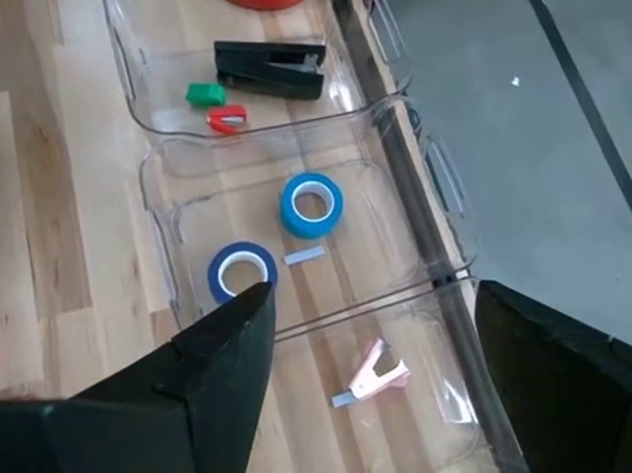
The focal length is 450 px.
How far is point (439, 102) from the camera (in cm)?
166.6
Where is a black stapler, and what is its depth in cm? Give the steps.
Location: (264, 67)
Edge pixels: (216, 68), (317, 72)
Size in pixels = sqrt((317 - 216)**2 + (72 - 68)**2) = 101 px
Real size ~ 10.7 cm
Distance = focal length * real size / size in pixels = 450 * 10.7 / 101 = 47.7 cm
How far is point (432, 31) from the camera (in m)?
1.770
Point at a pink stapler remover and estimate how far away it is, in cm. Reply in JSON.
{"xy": [369, 382], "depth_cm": 42.2}
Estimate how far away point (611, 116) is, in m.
1.843
